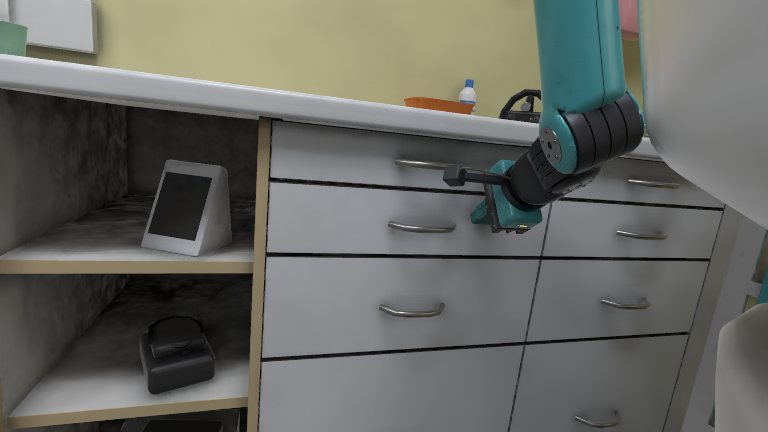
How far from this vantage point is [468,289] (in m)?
0.685

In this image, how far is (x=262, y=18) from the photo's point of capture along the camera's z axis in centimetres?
100.1

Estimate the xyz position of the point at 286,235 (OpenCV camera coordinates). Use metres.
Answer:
(-0.143, 0.029, 0.576)

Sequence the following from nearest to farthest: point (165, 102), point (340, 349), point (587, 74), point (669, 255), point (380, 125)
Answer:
point (587, 74) → point (165, 102) → point (380, 125) → point (340, 349) → point (669, 255)

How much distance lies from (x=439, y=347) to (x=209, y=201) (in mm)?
459

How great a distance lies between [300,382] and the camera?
0.634m

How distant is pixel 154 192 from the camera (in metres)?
1.008

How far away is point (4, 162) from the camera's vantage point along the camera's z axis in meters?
0.519

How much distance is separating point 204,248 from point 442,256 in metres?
0.378

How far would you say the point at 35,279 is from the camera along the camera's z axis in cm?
60.2

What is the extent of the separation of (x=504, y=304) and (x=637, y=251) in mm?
302

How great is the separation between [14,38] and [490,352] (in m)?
1.033

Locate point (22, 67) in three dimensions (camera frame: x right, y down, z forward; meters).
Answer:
(-0.395, -0.162, 0.430)

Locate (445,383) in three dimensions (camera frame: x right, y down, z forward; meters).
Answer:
(0.112, 0.305, 0.715)

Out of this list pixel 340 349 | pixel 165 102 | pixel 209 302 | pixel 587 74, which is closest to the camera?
pixel 587 74

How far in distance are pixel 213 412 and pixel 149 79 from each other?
70.0 centimetres

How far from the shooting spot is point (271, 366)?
0.614 metres

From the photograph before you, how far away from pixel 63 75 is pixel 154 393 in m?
0.468

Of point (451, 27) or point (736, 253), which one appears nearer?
point (736, 253)

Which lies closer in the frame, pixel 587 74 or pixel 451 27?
pixel 587 74

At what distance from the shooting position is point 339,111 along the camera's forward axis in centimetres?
53.3

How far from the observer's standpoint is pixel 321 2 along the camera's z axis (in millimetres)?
1031
